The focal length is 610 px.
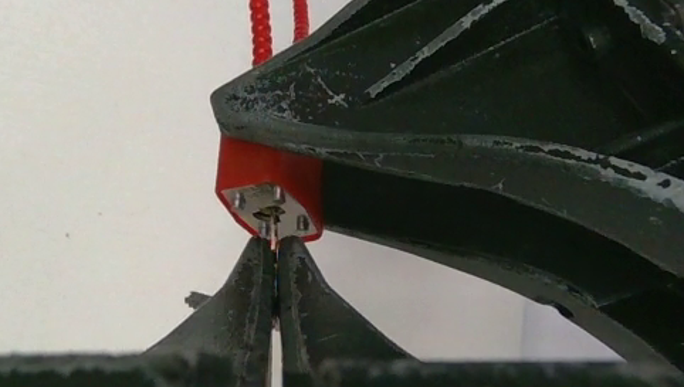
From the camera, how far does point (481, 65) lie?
12.5cm

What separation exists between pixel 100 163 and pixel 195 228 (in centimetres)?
8.0

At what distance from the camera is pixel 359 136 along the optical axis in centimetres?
12.3

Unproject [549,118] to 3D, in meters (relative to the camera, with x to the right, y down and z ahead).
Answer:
(0.037, -0.014, 0.115)

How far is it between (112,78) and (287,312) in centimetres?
29.3

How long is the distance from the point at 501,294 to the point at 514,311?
41 mm

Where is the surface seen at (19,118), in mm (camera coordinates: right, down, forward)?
(-171, -40, 306)

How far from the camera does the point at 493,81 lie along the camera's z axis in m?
0.122

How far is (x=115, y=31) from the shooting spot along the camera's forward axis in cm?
34.5

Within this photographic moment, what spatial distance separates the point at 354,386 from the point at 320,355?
0.045 metres

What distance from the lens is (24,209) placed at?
1.019 feet

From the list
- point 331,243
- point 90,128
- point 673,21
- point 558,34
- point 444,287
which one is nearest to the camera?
point 673,21

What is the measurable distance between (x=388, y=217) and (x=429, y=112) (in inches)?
1.61

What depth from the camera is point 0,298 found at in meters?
0.303

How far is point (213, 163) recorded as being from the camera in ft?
1.323

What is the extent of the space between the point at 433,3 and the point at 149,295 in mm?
293

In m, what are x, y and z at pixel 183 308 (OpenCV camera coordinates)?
(-0.103, 0.075, 0.392)

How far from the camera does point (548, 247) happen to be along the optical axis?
0.144 m

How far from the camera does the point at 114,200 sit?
0.350 metres

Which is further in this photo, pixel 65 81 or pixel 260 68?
pixel 65 81

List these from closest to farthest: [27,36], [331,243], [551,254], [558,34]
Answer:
[558,34], [551,254], [27,36], [331,243]

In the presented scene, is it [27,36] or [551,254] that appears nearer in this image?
[551,254]

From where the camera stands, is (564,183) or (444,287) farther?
(444,287)
